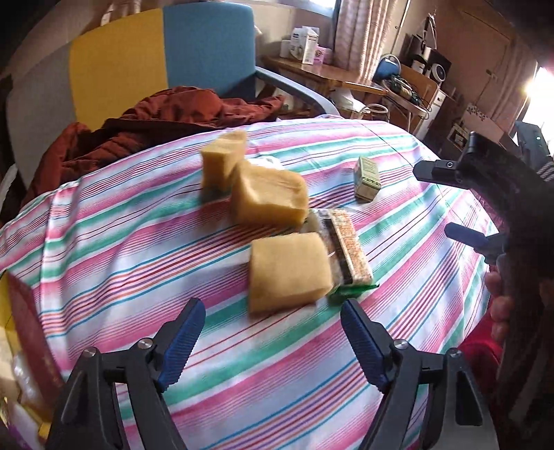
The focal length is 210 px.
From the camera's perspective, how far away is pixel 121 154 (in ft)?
1.08

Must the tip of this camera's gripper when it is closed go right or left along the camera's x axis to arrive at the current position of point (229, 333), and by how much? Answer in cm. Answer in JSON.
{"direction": "left", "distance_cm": 3.6}

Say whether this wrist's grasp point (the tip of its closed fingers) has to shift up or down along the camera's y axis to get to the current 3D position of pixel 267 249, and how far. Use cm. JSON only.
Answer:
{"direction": "up", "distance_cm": 2.8}

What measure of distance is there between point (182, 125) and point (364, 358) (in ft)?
1.47

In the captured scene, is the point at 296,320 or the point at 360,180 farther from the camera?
the point at 360,180

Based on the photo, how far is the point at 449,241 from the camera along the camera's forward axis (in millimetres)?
257

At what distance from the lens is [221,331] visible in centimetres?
16.6

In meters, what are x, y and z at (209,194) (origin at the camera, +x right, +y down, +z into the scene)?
(-0.077, -0.059, 0.250)

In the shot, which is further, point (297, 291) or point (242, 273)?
point (242, 273)

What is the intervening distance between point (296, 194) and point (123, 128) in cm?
40.2

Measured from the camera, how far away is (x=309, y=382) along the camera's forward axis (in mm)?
148

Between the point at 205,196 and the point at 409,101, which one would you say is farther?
the point at 409,101

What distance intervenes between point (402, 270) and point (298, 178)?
0.17m

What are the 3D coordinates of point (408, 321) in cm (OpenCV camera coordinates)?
(14.7, 8.7, 18.6)

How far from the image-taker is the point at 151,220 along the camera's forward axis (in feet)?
0.70

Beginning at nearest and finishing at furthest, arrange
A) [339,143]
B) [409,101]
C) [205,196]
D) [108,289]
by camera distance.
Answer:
[108,289], [205,196], [339,143], [409,101]

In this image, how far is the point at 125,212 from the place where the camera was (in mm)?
217

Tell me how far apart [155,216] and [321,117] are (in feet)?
1.73

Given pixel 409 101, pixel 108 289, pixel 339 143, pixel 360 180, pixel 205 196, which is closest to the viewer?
pixel 108 289

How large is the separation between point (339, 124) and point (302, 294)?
42.6cm

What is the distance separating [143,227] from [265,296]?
156mm

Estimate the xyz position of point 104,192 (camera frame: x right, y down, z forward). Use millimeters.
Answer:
(-240, -70, 229)

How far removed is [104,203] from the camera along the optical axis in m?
0.22

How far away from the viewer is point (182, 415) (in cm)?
11.6

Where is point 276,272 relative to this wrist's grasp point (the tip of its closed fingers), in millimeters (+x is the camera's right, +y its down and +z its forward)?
(4, -11, 37)

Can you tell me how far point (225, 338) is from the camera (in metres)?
0.16

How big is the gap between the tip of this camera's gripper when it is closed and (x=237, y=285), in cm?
7.0
